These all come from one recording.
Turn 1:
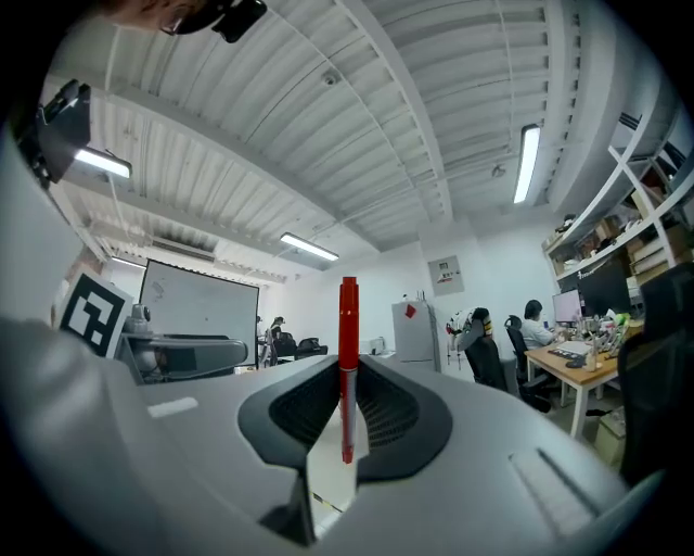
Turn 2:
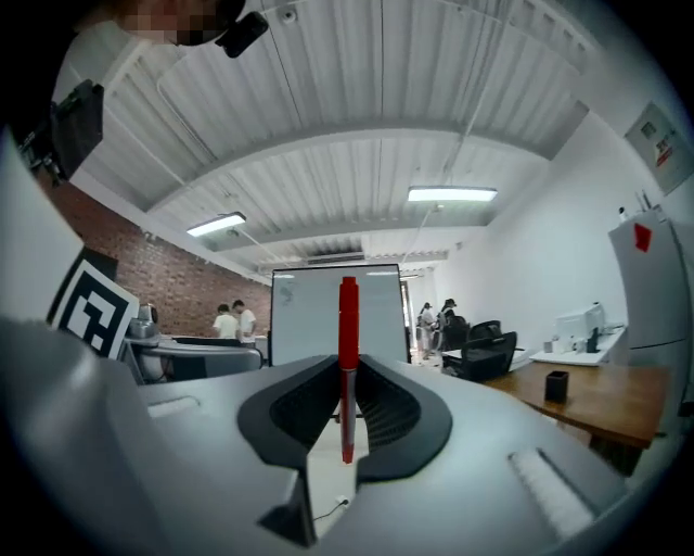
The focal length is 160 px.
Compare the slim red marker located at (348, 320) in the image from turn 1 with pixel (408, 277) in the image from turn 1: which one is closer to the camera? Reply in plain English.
For the slim red marker located at (348, 320) in the image from turn 1 versus pixel (408, 277) in the image from turn 1, closer to the camera is the slim red marker located at (348, 320) in the image from turn 1.
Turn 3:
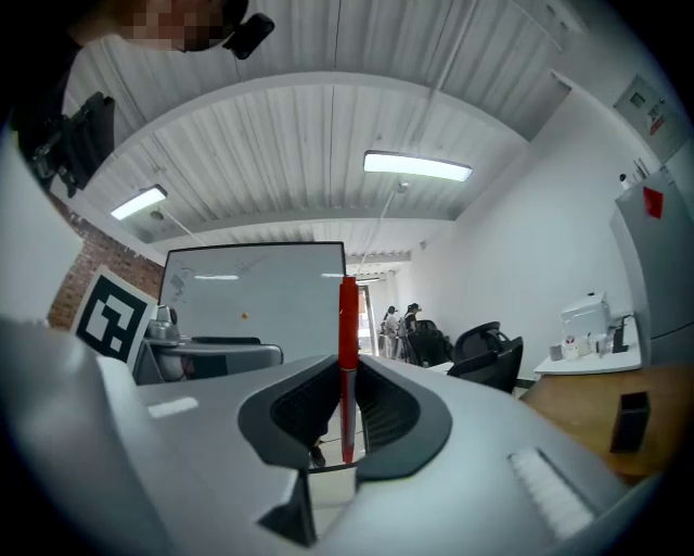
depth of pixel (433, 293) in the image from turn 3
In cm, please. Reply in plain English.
The depth of pixel (433, 293) in the image from turn 3 is 327 centimetres.
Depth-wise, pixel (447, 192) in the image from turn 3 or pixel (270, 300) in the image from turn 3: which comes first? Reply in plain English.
Of the two, pixel (447, 192) in the image from turn 3 and pixel (270, 300) in the image from turn 3, the one nearest the camera is pixel (270, 300) in the image from turn 3.
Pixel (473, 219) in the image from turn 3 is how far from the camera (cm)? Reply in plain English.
Pixel (473, 219) in the image from turn 3 is at a depth of 209 centimetres.
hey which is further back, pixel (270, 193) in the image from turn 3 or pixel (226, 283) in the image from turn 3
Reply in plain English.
Of pixel (270, 193) in the image from turn 3 and pixel (226, 283) in the image from turn 3, the camera is farther from pixel (270, 193) in the image from turn 3.
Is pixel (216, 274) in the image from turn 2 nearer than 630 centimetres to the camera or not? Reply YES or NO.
YES.
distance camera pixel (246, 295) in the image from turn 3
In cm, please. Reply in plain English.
Relative to the camera, pixel (246, 295) in the image from turn 3 sits at a depth of 76 centimetres.
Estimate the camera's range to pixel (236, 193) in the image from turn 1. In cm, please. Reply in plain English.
In camera coordinates, pixel (236, 193) in the image from turn 1 has a depth of 178 centimetres.
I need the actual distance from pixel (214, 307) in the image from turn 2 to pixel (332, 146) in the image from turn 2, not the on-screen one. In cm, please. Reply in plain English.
From pixel (214, 307) in the image from turn 2 to pixel (332, 146) in the image from turn 2 it is 367 centimetres.
